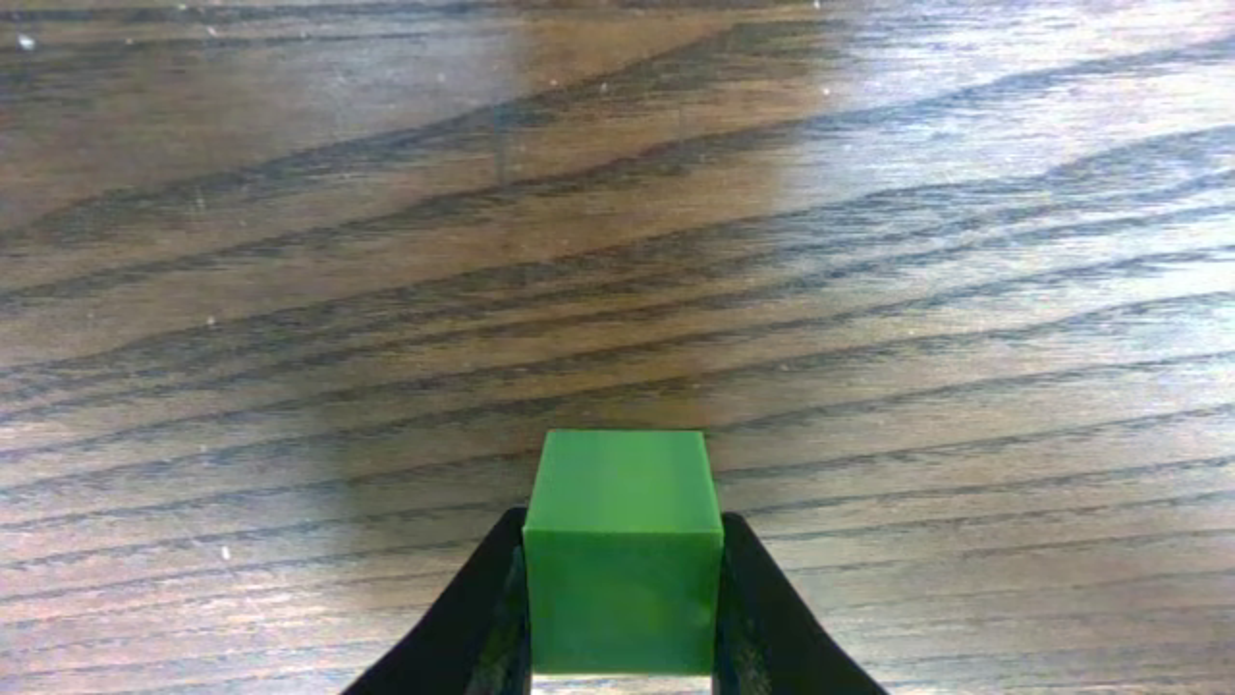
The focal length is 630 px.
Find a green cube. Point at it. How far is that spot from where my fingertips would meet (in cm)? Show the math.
Where the fingertips would meet: at (616, 548), depth: about 9.9 cm
Green cube: at (624, 537), depth: about 8.7 cm
Ahead = object depth - fingertip depth = 8.7 - 9.9 = -1.2 cm
Right of the fingertips: about 0.1 cm
Down from the fingertips: about -0.5 cm
Total distance = sqrt(ahead^2 + right^2 + down^2) = sqrt((-1.2)^2 + 0.1^2 + (-0.5)^2) = 1.3 cm
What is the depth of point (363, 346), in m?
0.100
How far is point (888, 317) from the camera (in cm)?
9.8
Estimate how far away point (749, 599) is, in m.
0.075
